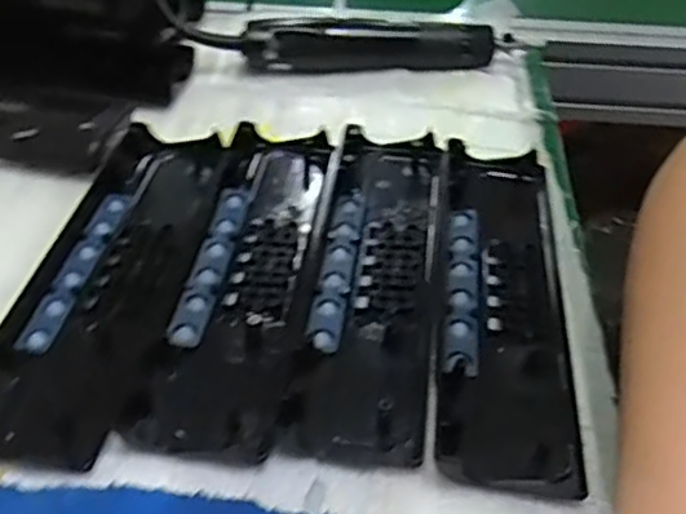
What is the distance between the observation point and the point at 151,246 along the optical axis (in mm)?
440

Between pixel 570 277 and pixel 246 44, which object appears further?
pixel 246 44

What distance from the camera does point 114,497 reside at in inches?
12.75

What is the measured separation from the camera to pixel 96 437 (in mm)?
343

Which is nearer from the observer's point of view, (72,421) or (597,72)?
(72,421)

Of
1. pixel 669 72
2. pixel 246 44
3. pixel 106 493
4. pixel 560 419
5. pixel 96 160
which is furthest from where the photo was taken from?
pixel 669 72

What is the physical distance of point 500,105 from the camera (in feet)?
1.917

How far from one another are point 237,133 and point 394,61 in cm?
16.5

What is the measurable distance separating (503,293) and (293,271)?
0.114m

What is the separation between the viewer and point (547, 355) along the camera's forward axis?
1.270 feet

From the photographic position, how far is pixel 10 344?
0.379 metres

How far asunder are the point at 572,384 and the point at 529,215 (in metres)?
0.131

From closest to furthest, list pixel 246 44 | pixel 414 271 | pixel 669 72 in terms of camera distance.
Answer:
pixel 414 271
pixel 246 44
pixel 669 72

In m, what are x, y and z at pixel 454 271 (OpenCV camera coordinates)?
(0.062, 0.008, 0.432)

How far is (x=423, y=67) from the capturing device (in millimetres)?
612

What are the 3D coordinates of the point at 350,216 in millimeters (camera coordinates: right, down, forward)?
(5, -25, 469)

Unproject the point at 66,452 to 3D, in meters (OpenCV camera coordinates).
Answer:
(-0.121, 0.085, 0.338)

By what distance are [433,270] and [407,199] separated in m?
0.073

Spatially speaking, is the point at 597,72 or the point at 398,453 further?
the point at 597,72

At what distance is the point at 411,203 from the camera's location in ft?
1.583

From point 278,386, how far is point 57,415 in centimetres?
10.1

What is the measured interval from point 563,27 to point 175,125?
1.171 feet

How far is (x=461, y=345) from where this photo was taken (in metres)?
0.391
